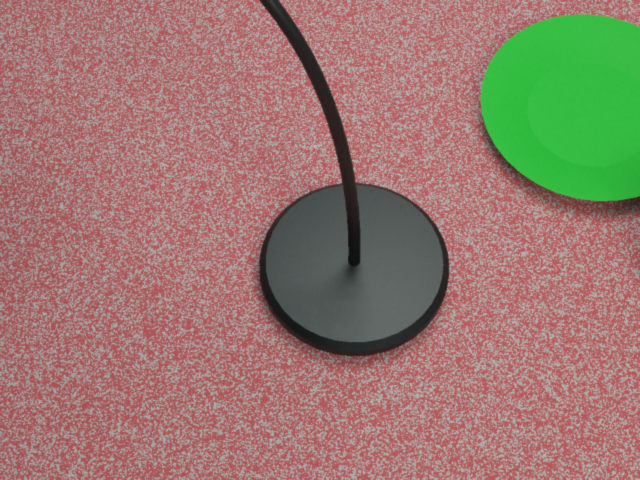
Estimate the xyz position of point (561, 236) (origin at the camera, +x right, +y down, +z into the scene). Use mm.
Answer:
(180, -3, 1023)

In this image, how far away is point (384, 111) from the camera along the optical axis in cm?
107.6

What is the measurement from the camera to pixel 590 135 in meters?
1.061

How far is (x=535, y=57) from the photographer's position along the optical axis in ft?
3.572

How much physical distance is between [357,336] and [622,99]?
299 mm

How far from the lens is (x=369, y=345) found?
0.963 meters

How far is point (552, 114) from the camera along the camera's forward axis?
1070mm

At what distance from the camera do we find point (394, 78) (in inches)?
42.96

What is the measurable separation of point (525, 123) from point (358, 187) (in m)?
0.147

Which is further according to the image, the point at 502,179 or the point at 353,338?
the point at 502,179

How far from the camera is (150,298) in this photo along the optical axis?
0.997m

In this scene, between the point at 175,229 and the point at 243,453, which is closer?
the point at 243,453

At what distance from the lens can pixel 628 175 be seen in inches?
40.79

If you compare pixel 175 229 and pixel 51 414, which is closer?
pixel 51 414

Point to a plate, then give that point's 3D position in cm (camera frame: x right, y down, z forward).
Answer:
(569, 105), at (19.5, -10.5, 107.5)

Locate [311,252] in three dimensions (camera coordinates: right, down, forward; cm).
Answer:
(-0.6, 0.9, 99.6)

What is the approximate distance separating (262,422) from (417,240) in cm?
17.5

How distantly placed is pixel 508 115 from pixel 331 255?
187 mm
